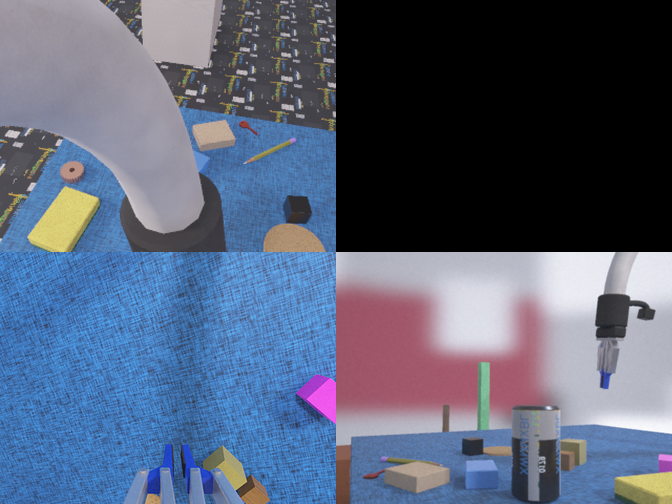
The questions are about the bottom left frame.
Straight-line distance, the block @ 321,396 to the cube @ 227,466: 6.1 inches.
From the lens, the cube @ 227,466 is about 11.3 inches away.
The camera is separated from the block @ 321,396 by 10.2 inches.
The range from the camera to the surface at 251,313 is 11.3 inches.
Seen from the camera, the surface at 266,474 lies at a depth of 12.8 inches.
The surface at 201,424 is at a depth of 13.0 inches.
